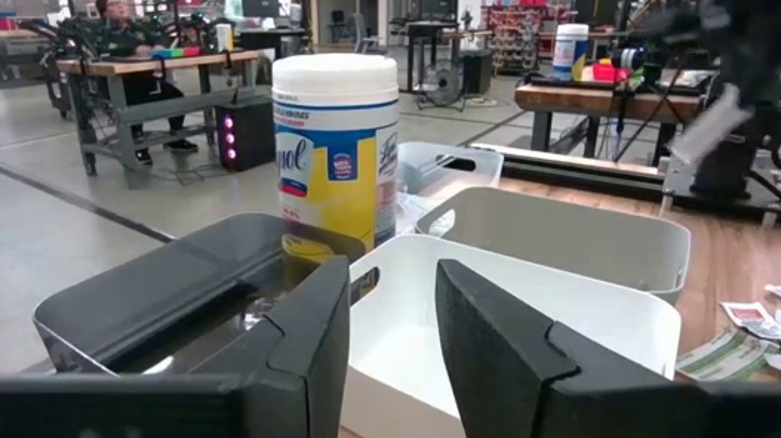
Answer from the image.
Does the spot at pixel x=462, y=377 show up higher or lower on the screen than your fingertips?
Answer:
lower
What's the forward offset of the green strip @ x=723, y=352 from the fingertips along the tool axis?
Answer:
20.8 centimeters
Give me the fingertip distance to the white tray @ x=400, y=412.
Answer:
18.1 centimeters
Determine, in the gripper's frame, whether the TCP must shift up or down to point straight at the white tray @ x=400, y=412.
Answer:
down
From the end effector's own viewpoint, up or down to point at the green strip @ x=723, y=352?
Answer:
down
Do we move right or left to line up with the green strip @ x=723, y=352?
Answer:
right
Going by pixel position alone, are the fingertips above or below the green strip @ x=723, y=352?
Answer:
above
